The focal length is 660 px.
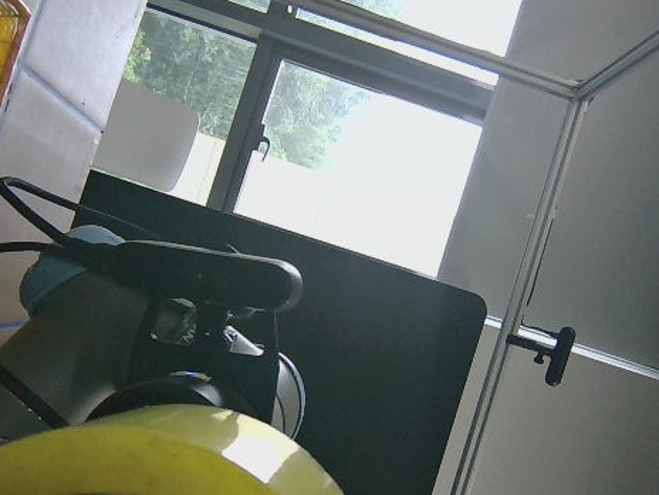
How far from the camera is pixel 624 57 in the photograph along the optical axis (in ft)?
3.999

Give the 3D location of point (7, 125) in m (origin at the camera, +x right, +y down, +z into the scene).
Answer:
(-0.467, -0.176, 0.975)

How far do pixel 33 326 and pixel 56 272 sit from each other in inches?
1.42

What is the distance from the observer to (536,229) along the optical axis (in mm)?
1366

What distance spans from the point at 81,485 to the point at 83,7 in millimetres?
1073

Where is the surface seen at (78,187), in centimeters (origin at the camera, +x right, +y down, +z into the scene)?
(-49.7, -11.9, 132.7)

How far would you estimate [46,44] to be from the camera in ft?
3.342

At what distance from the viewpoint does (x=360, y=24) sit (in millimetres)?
1370

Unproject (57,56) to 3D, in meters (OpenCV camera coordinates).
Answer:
(-0.431, -0.302, 1.068)

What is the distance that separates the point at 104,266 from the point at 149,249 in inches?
1.42

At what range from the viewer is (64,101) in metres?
1.142

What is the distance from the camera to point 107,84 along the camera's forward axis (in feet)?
4.326

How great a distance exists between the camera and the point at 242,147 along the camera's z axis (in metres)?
2.719

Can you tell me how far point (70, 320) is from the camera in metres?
0.401

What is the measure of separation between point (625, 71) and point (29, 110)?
1.042m

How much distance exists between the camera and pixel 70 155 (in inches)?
48.85
